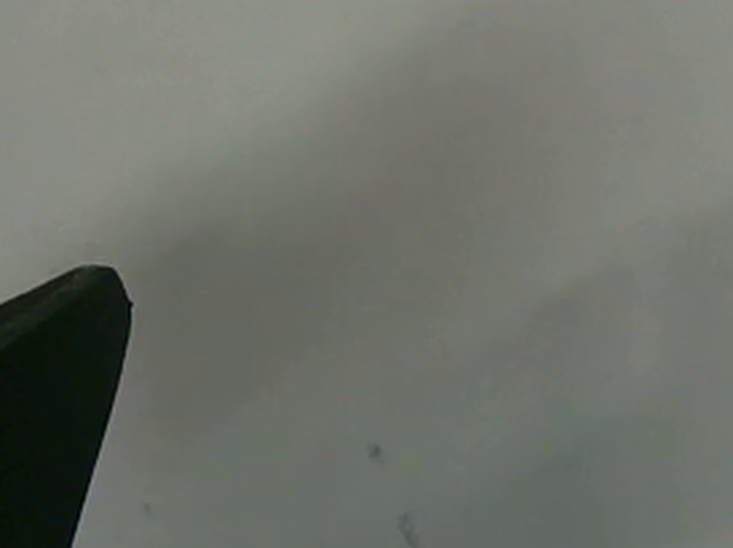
Which object, the surface at x=648, y=212 or the surface at x=132, y=423, has more distance to the camera?
surface at x=132, y=423

I'd like the distance from the camera to the surface at x=415, y=402. (Unit: meters)
0.237

If I drew a straight line from the surface at x=207, y=453 to the surface at x=488, y=348, how long would it be in meters?
0.074

Report the depth value at the surface at x=456, y=255. (Unit: meters)
0.224

Camera-to-surface at x=306, y=300 range in meters?
0.237

Between the surface at x=648, y=212 and the surface at x=456, y=255, what's the distance in meters?
0.042

does the surface at x=207, y=453 sit further than 0.1 m away from the lens
(yes/no)
yes

How far back from the lens is the surface at x=488, y=348 in meters?
0.229

